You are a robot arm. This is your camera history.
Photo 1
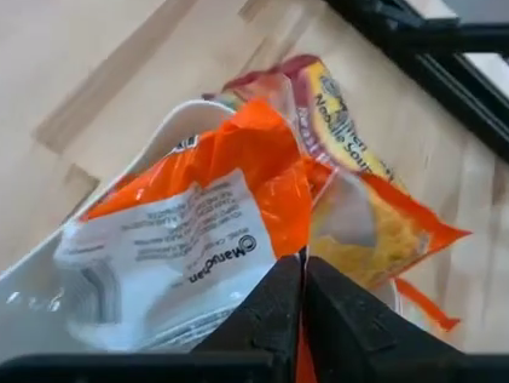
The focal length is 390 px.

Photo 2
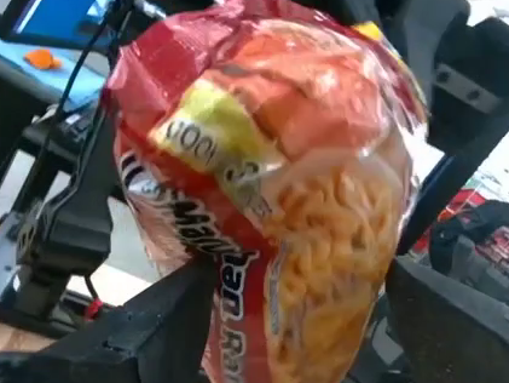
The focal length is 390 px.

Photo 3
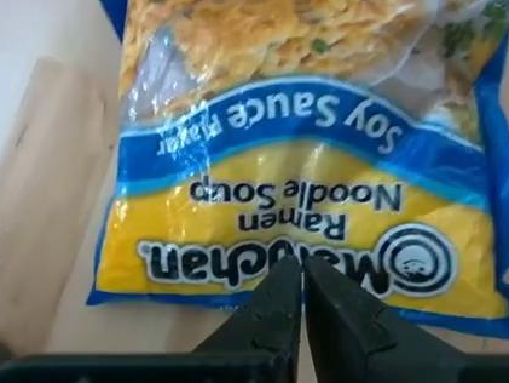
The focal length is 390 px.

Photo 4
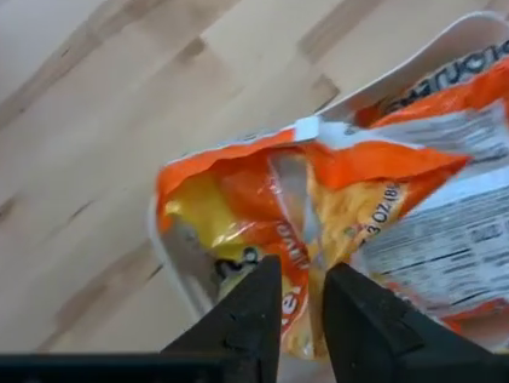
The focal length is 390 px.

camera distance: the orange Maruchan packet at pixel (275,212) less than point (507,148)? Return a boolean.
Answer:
true
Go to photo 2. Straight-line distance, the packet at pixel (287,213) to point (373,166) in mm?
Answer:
about 22 millimetres
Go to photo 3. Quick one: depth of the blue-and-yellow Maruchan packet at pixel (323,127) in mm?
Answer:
about 114 millimetres
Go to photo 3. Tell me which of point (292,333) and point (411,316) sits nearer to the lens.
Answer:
point (292,333)
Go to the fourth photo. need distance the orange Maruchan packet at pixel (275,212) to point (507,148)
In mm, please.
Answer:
about 119 millimetres
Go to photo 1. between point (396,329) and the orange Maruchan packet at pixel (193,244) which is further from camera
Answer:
the orange Maruchan packet at pixel (193,244)
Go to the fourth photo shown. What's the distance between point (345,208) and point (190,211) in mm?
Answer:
about 49 millimetres
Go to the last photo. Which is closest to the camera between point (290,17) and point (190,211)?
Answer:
point (190,211)
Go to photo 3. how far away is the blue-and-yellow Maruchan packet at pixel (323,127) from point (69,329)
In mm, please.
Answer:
about 118 millimetres
